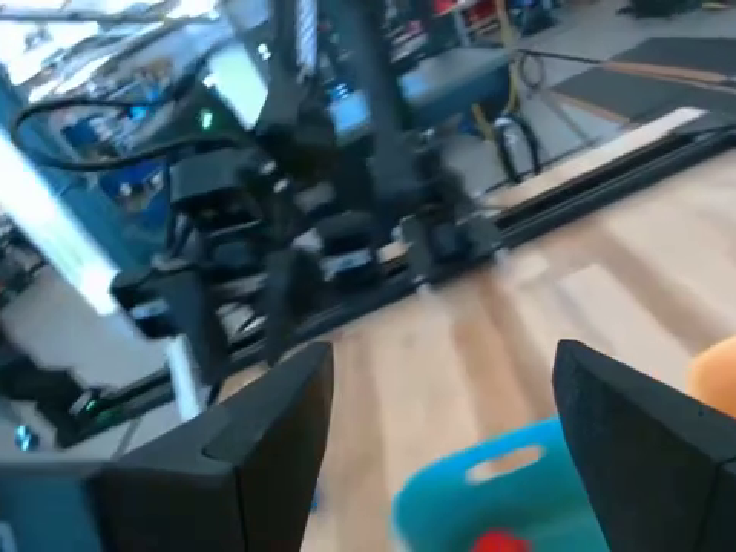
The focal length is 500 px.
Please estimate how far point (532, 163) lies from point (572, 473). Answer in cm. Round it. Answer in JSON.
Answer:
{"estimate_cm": 129}
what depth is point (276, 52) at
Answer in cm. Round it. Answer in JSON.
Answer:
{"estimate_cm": 46}
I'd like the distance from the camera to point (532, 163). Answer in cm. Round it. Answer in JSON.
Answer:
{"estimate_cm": 145}
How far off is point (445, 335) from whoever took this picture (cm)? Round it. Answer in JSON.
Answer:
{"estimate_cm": 54}
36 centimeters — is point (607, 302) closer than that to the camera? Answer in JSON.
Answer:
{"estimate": false}
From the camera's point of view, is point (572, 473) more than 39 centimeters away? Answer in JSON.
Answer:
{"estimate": false}
